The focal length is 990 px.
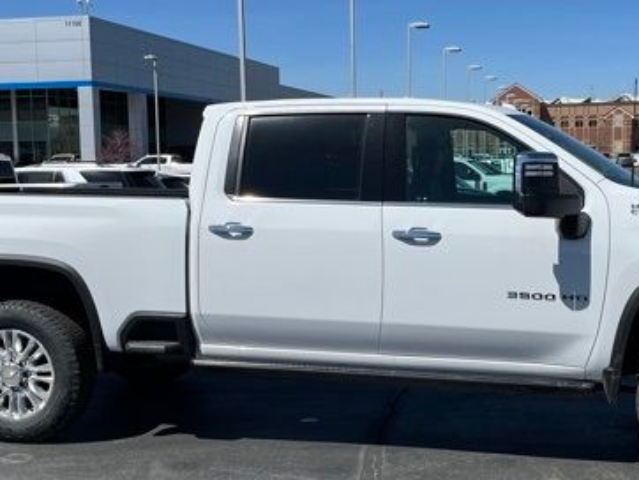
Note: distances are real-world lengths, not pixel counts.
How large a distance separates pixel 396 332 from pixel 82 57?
5465 centimetres

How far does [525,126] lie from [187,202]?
200cm

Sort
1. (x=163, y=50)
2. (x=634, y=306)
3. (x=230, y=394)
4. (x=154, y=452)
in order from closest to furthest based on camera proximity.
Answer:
(x=634, y=306) < (x=154, y=452) < (x=230, y=394) < (x=163, y=50)

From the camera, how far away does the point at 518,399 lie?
7138mm

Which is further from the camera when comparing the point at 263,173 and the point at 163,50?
the point at 163,50

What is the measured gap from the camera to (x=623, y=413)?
6.66 m

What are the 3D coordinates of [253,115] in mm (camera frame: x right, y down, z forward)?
(-391, -739, 5918)

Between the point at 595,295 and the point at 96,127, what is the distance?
5563 cm

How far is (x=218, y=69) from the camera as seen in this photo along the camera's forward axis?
78.0 m

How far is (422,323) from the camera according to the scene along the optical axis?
5.44 meters

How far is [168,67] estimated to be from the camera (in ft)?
225

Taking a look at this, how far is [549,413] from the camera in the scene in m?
6.71

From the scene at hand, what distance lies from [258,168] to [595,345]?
85.1 inches

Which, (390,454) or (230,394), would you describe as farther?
(230,394)

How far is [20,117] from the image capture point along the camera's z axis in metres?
59.4

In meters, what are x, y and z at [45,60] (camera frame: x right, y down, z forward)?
(-15.61, -10.21, 57.62)

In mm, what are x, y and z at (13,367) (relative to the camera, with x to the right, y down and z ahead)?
(-1875, 786, 6185)

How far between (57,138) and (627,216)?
57.3m

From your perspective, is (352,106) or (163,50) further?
(163,50)

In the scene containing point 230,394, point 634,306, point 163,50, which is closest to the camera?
point 634,306

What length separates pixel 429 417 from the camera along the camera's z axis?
6.71 m

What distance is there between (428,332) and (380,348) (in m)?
0.30

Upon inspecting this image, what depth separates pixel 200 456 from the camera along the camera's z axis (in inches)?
235
